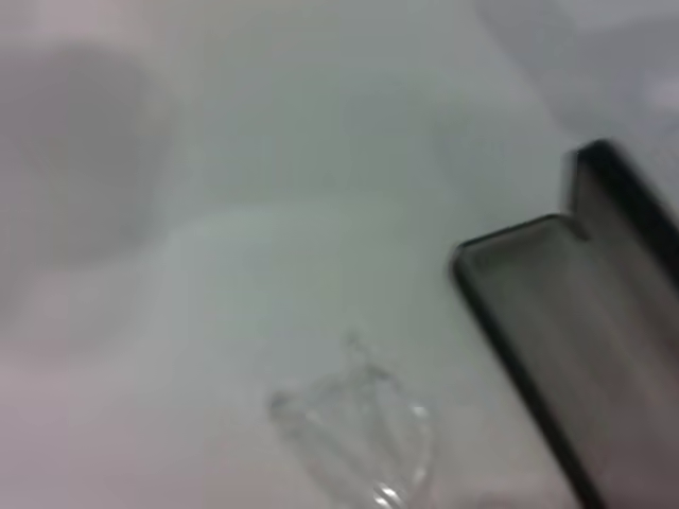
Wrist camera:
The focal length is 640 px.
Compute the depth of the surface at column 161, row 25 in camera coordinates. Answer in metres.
~0.335 m.
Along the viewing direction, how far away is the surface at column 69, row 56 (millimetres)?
~318 mm.
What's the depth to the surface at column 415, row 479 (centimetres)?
~24.9 cm.
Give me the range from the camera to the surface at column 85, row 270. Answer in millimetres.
~265 mm.
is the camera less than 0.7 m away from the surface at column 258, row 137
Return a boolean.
True
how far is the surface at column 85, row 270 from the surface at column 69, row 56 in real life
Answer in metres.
~0.120 m.
